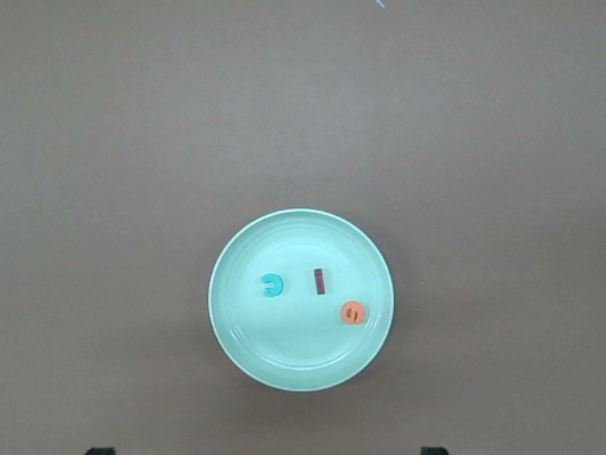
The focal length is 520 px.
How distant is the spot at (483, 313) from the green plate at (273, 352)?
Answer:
About 0.236m, straight-line.
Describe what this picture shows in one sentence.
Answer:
A round, pale turquoise plate sits on a plain grey-brown surface, holding three small objects: a blue curved one, a dark red bar-shaped one and an orange round one.
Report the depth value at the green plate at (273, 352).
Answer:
I'd estimate 0.561m.
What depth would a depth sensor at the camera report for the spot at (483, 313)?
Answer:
That's 0.563m.
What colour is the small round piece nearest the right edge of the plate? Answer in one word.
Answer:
Orange
